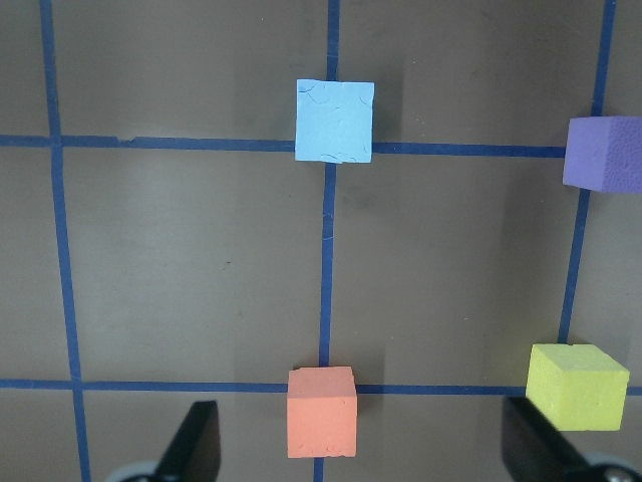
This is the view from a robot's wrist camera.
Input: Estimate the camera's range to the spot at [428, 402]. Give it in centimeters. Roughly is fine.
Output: 48
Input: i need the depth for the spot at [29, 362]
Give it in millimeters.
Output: 455
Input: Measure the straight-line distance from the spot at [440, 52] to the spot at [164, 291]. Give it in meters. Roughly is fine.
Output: 0.33
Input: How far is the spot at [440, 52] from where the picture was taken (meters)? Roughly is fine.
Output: 0.40
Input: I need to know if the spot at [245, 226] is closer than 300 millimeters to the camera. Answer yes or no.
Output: no
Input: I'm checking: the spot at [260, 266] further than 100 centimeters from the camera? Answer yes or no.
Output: no
